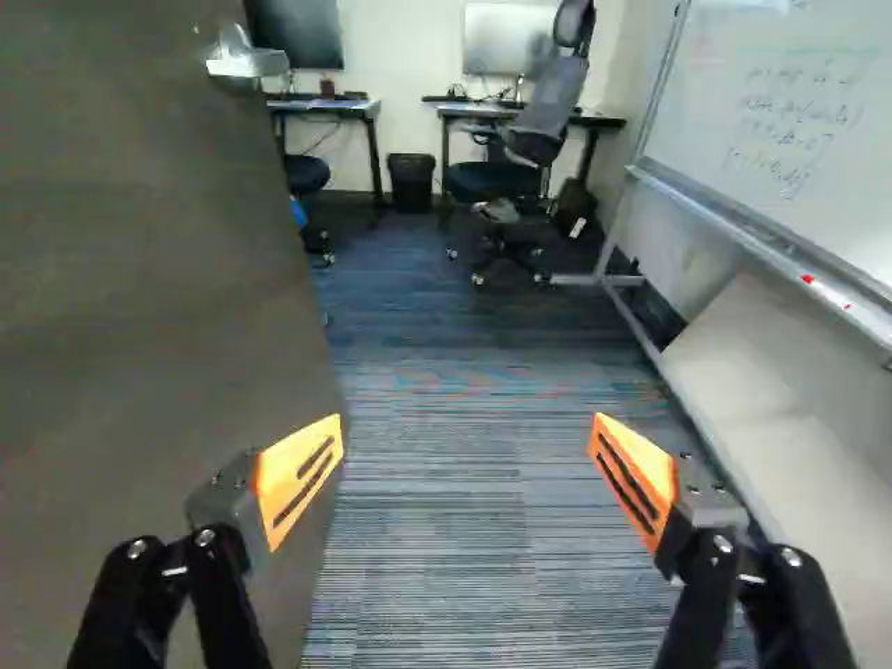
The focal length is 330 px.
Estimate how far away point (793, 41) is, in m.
0.78
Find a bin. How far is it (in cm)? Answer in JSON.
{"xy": [410, 167], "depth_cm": 254.5}
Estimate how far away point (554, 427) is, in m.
1.23
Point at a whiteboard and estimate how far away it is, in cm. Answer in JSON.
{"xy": [772, 117], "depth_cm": 85.4}
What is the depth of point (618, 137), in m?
2.25
